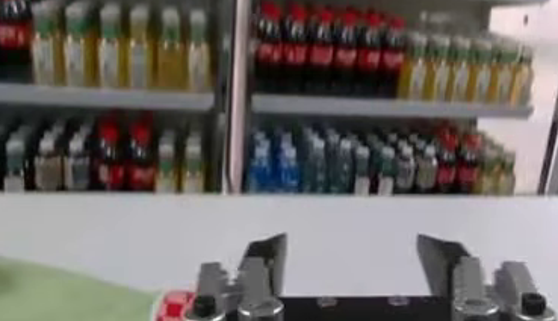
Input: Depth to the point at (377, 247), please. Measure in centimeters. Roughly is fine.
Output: The depth is 47 cm.
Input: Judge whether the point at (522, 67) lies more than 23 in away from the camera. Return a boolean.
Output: true
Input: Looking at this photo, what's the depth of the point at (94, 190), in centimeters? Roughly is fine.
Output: Close to 136 cm.
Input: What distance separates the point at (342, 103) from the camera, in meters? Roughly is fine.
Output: 1.37 m, roughly.
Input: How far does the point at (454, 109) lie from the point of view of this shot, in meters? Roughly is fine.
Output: Somewhere near 1.43 m.
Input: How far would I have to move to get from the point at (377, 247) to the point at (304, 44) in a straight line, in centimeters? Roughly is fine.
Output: It comes to 95 cm.
